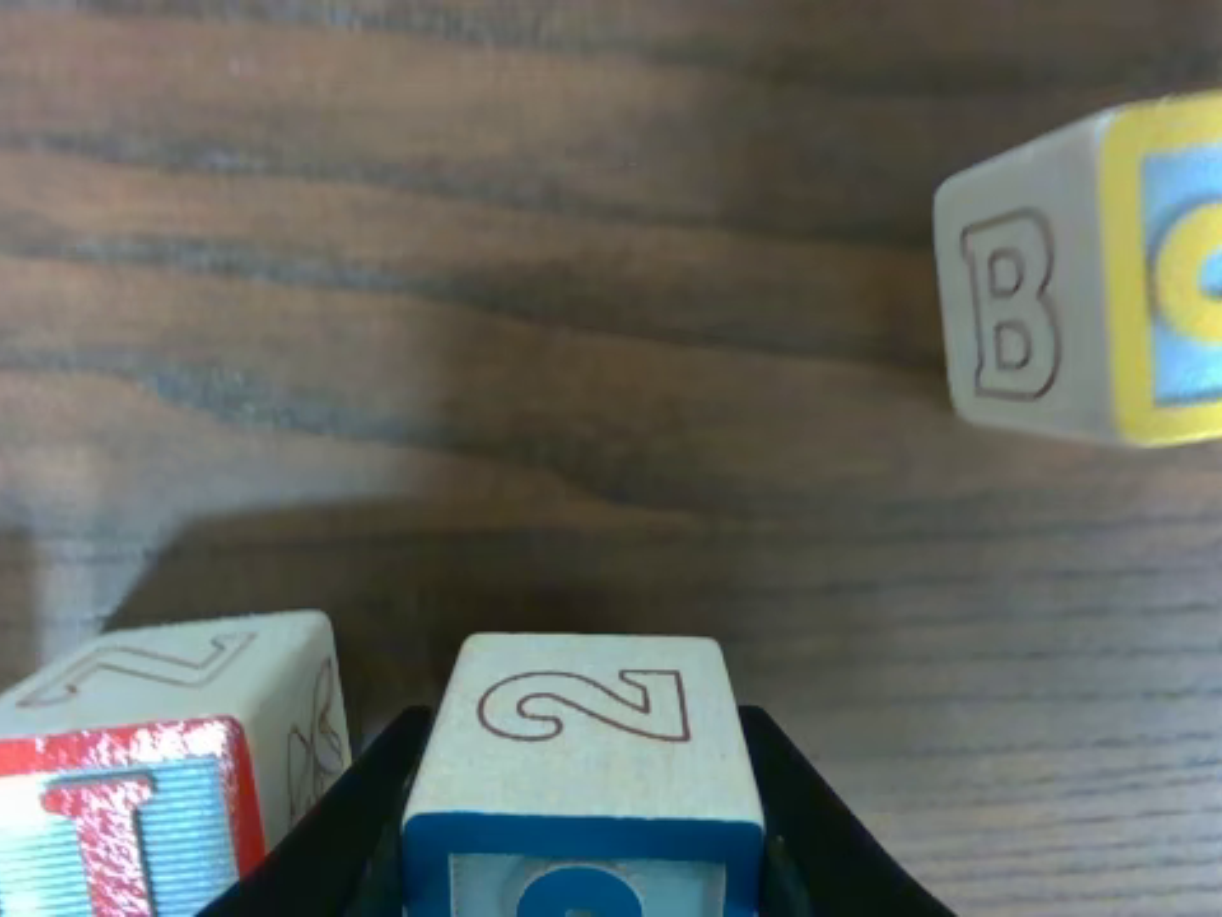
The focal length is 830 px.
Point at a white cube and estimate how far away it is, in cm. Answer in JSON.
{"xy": [584, 811], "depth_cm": 6.6}
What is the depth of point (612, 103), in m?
0.10
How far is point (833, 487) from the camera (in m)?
0.10
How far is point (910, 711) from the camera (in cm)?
10.7
